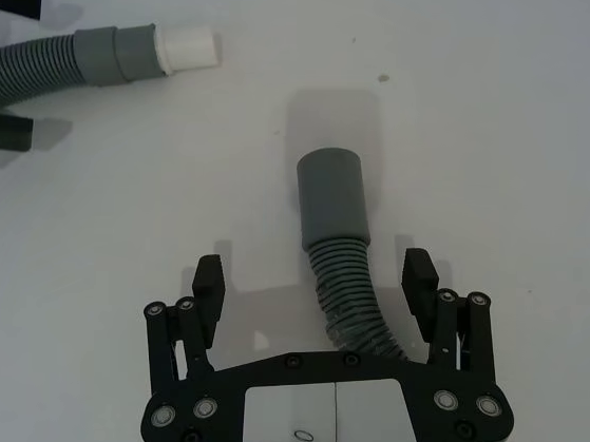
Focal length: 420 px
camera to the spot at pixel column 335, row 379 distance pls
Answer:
109 mm
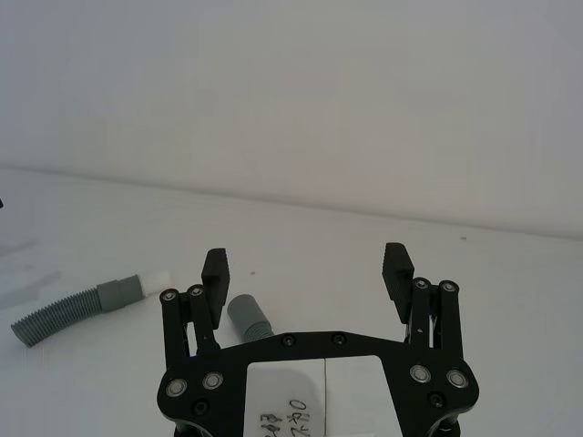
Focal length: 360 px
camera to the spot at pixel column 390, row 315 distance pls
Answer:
328 mm
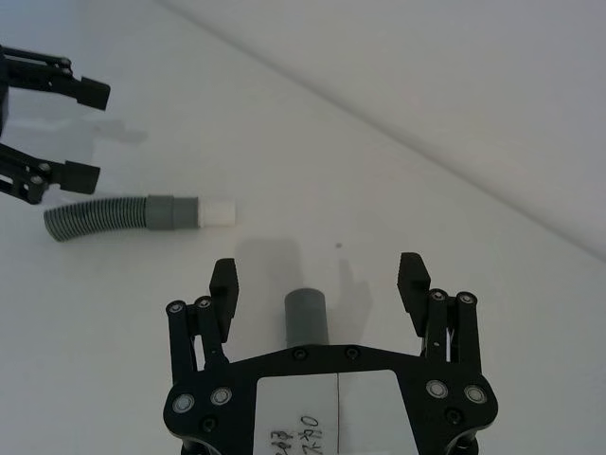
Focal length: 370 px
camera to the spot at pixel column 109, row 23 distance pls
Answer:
466 mm
